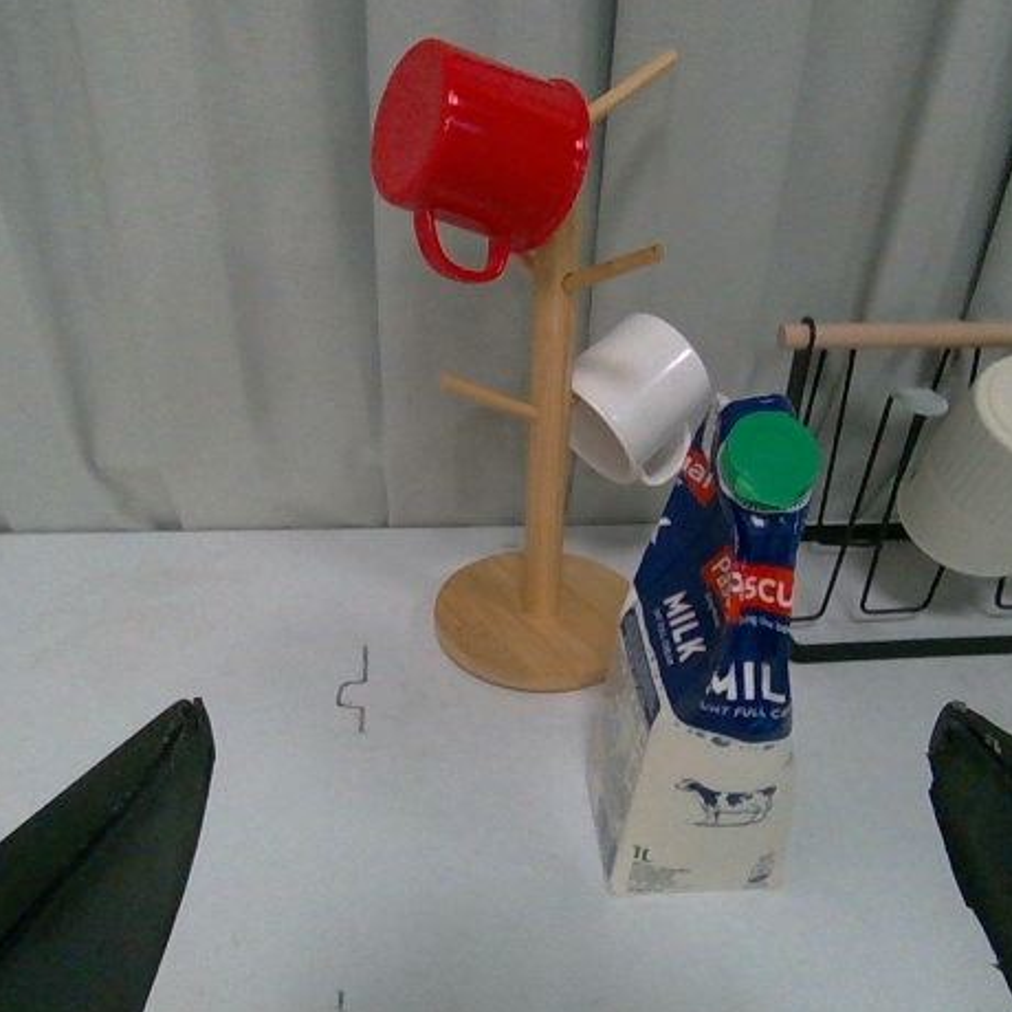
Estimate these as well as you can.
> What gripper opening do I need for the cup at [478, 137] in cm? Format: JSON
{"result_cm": 8.8}
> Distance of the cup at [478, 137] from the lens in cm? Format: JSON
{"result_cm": 33.1}
